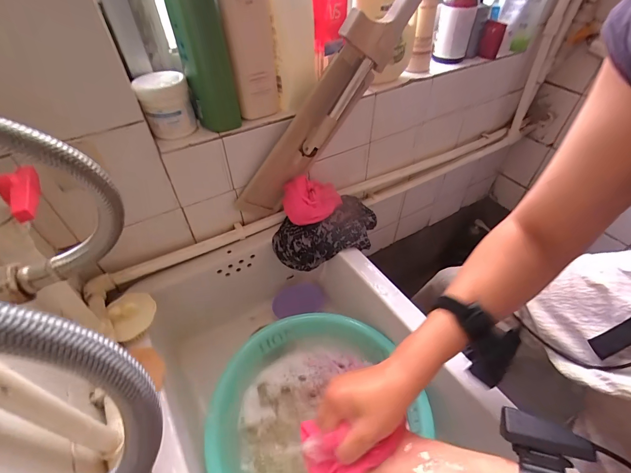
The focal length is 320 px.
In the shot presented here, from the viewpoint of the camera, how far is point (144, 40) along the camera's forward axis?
17.84 inches

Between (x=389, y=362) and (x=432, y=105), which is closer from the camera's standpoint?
(x=389, y=362)

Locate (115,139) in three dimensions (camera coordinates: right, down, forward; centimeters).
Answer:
(-26.1, -12.7, 41.7)

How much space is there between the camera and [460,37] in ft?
2.111

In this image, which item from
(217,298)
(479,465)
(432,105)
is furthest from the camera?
(432,105)

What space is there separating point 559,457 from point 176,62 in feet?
2.183

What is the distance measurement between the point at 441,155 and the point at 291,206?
0.448 m

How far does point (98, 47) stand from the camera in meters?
0.378

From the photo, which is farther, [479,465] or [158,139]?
[158,139]

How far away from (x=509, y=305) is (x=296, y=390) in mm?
368

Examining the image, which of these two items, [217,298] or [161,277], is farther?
[217,298]

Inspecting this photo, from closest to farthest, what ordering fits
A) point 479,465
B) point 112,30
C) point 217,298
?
point 479,465 < point 112,30 < point 217,298

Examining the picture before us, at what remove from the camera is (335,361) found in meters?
0.571

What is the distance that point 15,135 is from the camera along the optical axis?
0.430 ft

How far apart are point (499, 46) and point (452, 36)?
0.118 meters

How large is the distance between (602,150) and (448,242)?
0.964 meters

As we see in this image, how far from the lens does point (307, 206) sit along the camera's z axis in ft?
1.869

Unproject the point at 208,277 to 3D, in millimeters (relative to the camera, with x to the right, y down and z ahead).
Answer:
(-195, 75, 581)

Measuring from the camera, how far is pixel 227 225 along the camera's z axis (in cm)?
59.8

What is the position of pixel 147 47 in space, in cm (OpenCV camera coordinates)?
(-24.1, -27.2, 45.9)

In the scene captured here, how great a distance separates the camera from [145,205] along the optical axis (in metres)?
0.499

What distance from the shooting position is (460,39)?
0.646 meters

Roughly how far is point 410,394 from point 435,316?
0.293 ft
